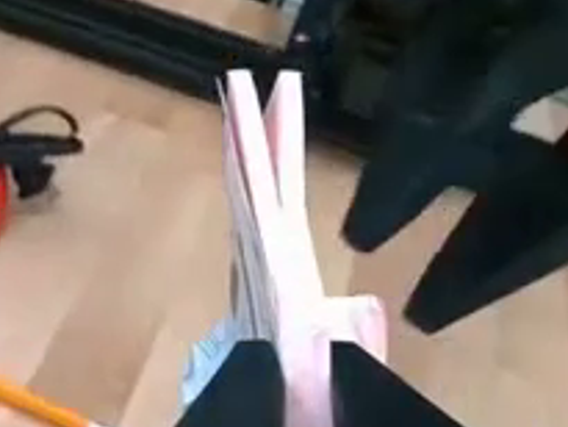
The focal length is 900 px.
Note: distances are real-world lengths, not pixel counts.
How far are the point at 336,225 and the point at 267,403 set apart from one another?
19.60 inches

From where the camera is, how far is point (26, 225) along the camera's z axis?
0.50 meters

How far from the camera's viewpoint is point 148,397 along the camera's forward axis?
434 millimetres

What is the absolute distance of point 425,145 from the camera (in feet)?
0.75

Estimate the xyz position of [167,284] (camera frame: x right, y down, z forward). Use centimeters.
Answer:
(-6.6, 3.9, 49.7)

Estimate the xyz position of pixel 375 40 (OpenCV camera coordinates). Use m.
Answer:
(0.058, -0.114, 0.605)

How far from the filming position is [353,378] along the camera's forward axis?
0.304ft

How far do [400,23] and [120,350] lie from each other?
0.927 feet

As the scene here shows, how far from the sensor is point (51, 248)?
0.49 meters

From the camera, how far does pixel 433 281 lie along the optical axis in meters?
0.26

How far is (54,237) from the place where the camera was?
1.635 feet

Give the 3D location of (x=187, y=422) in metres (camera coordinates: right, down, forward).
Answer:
(-0.009, 0.019, 0.080)

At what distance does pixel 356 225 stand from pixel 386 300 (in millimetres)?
314

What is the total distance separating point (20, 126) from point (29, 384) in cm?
20.5

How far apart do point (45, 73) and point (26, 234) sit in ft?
0.55

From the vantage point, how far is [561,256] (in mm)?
256

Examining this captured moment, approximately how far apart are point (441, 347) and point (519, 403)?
51 mm

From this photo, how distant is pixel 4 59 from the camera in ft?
2.02
